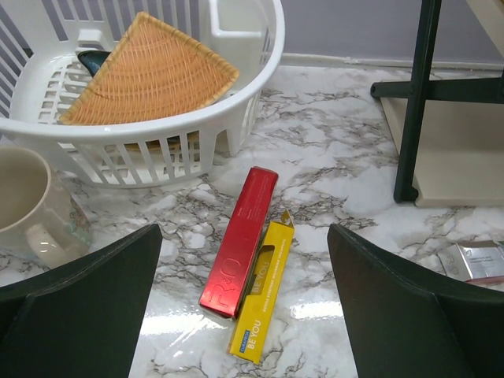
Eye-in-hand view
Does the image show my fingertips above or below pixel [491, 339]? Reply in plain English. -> The fingertips appear above pixel [491, 339] in the image.
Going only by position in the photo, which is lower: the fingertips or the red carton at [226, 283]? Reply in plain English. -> The red carton at [226, 283] is lower in the photo.
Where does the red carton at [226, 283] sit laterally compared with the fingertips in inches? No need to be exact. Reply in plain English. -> Roughly 1 in to the left for the red carton at [226, 283].
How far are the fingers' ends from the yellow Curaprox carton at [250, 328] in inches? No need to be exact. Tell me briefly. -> About 9 in from the yellow Curaprox carton at [250, 328].
